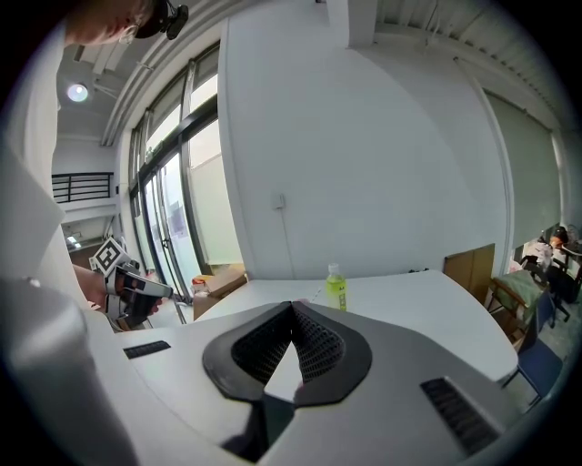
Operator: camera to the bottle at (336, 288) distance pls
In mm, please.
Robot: about 365 mm
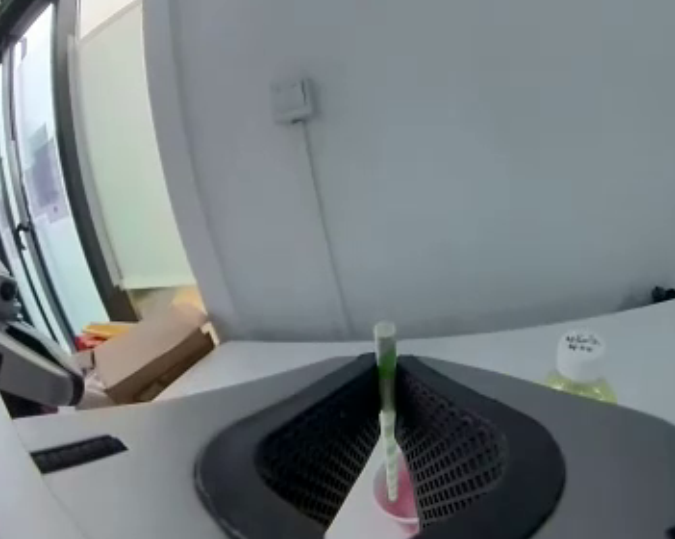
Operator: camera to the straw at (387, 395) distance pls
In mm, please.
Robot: about 110 mm
